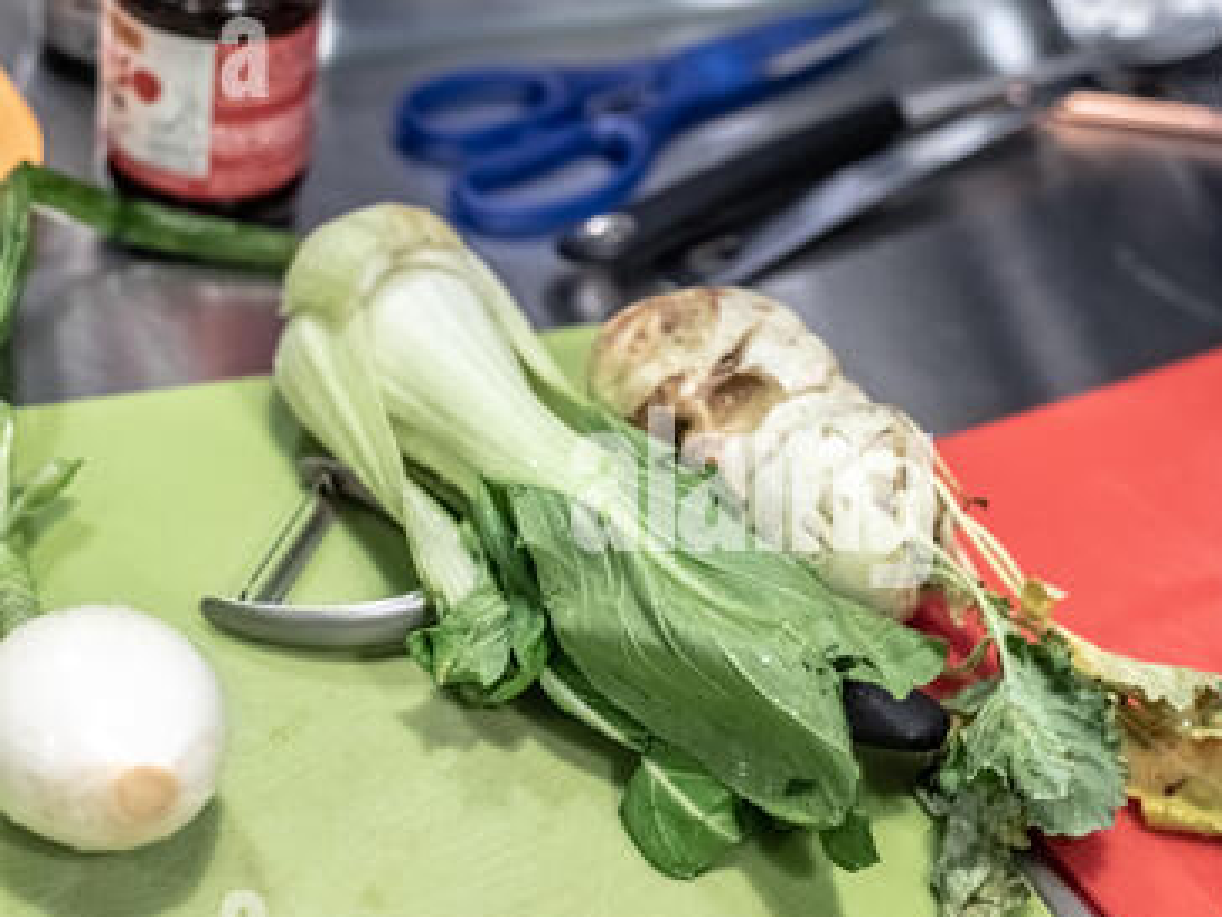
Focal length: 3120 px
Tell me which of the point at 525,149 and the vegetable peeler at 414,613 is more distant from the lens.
The point at 525,149
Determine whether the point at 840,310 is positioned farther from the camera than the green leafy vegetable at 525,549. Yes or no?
Yes
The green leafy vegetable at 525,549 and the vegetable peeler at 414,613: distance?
1.4 inches
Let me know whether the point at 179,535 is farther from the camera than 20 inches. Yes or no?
Yes
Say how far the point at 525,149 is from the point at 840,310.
4.4 inches
